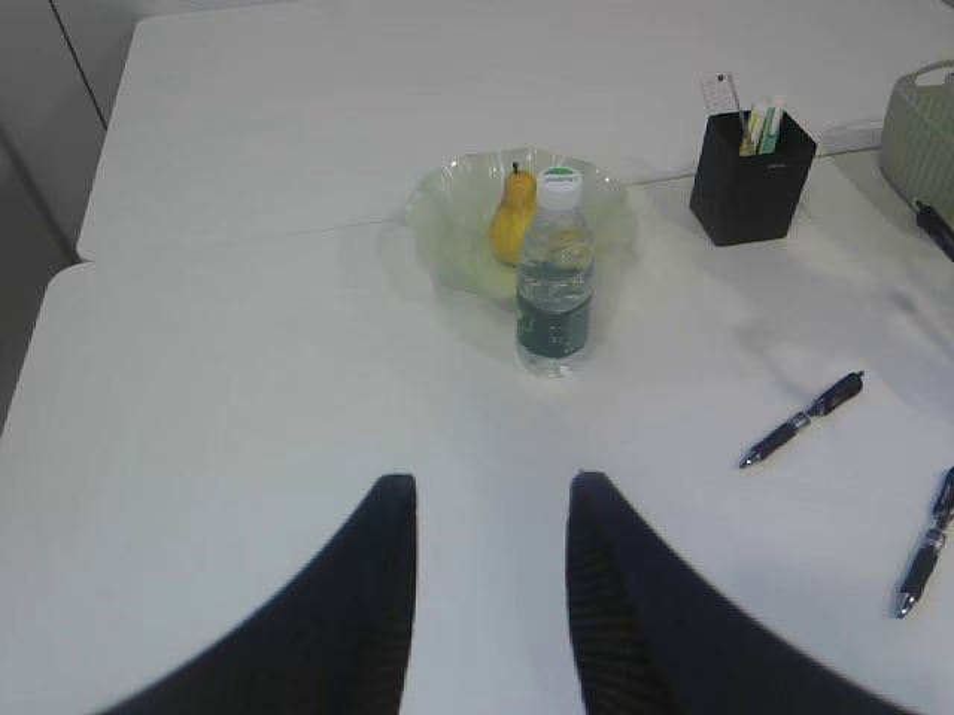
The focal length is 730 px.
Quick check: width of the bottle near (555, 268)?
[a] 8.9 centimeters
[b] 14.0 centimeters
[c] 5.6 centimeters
c
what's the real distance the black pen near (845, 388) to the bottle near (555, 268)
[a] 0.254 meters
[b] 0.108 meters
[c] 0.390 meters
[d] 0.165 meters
a
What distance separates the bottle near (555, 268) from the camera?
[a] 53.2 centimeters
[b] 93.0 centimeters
a
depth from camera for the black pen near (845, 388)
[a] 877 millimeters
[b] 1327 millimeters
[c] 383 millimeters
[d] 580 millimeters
d
